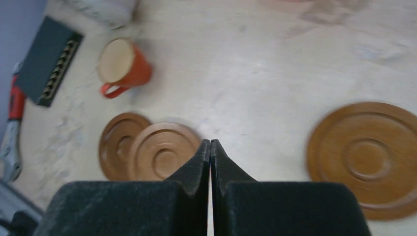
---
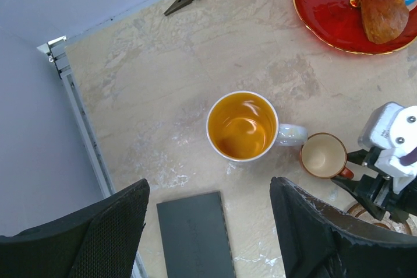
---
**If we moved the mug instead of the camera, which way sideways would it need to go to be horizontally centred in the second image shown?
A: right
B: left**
B: left

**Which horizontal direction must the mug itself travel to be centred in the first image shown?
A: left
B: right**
B: right

